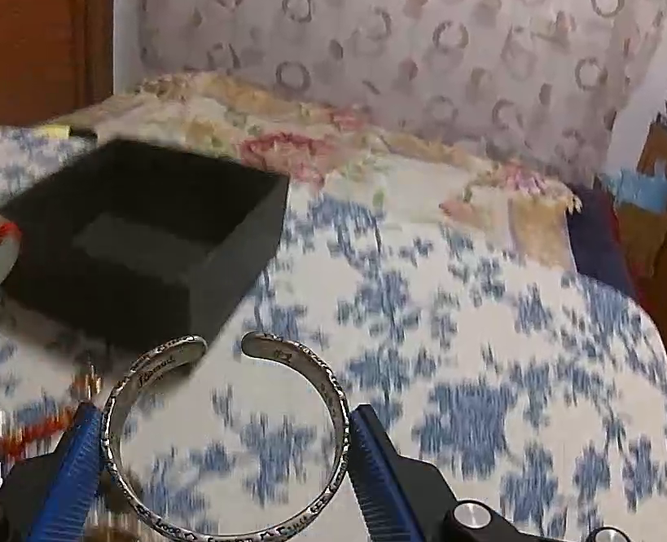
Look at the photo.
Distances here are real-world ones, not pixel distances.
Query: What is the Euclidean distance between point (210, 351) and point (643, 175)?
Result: Approximately 6.1 feet.
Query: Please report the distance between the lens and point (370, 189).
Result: Approximately 3.7 feet.
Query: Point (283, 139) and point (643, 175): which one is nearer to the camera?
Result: Point (283, 139).
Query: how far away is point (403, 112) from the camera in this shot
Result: Approximately 6.9 feet.
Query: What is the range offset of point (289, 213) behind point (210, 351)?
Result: Approximately 0.4 feet.
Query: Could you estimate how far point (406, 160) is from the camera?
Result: Approximately 4.3 feet.
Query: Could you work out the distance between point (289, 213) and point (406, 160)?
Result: Approximately 3.3 feet.
